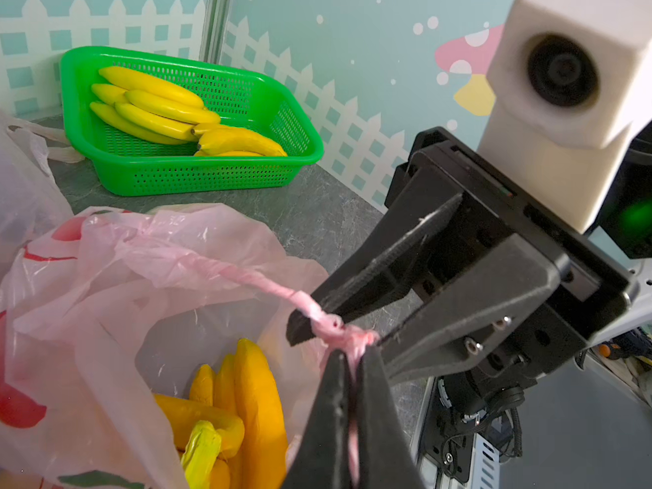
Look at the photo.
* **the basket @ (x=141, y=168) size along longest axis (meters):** 0.382
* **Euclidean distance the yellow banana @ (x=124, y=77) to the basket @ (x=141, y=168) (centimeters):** 18.7
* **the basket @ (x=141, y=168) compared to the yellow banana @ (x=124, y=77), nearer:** basket
